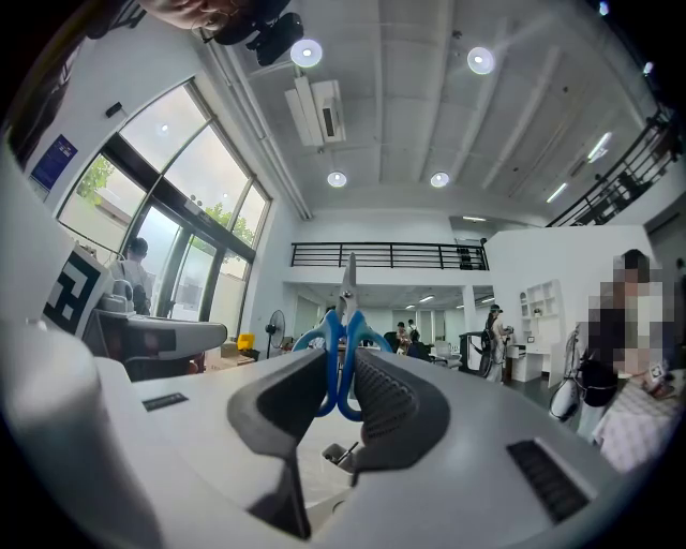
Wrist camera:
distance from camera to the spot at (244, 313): 307 cm
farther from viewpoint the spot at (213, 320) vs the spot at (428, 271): the spot at (428, 271)
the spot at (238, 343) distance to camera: 265 cm
